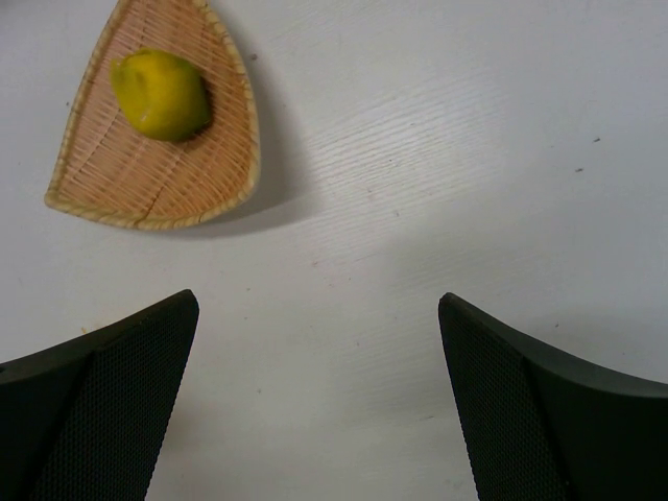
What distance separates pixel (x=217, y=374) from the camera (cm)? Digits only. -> 36.7
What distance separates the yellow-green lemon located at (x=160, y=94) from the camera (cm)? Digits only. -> 29.9
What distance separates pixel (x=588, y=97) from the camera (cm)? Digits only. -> 26.9
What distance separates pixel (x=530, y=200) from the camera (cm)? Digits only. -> 28.3
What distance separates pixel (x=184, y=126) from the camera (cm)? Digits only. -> 32.0
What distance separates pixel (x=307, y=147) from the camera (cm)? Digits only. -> 32.9
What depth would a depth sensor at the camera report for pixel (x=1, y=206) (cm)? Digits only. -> 43.4
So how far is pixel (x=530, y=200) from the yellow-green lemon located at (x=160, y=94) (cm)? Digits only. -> 27.7
